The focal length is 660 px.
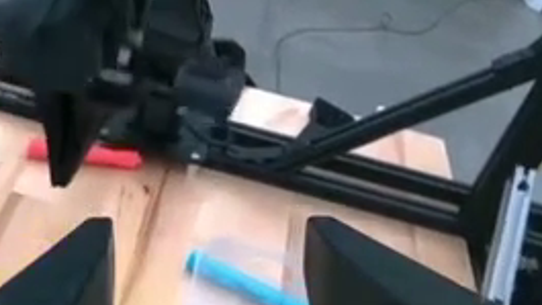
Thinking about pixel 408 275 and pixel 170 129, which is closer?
pixel 408 275

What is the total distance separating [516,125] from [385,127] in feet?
0.401

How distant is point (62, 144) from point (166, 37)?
0.264 meters

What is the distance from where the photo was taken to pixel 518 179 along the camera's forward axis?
0.711 metres

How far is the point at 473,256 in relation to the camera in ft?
2.479

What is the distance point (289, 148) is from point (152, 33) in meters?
0.206

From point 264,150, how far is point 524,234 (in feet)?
0.969

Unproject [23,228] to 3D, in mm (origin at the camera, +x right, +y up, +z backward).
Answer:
(-233, -72, -596)

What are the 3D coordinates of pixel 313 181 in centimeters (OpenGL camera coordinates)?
(4.4, -3.1, -75.4)

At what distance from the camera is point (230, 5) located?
9.853ft

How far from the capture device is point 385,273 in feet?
0.285

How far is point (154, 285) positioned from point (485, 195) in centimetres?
36.6

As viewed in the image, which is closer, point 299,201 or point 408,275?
point 408,275

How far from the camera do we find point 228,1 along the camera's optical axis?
9.958 feet

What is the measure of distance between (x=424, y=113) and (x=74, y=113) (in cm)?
40.4

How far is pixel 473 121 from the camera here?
105.04 inches

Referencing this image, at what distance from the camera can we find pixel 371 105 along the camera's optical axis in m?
2.651

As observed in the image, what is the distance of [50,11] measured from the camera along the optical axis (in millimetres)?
279

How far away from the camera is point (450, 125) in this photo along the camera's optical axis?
2.600 m

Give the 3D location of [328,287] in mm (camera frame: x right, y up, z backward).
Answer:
(8, -19, -98)
